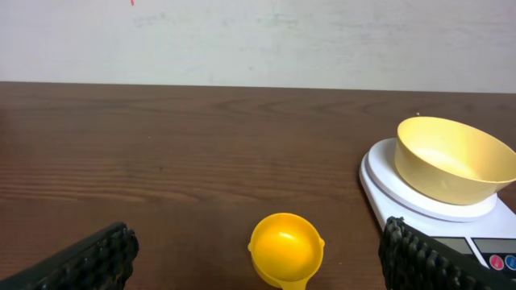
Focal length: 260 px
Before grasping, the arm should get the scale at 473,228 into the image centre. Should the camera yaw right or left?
right
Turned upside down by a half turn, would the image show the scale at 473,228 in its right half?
no
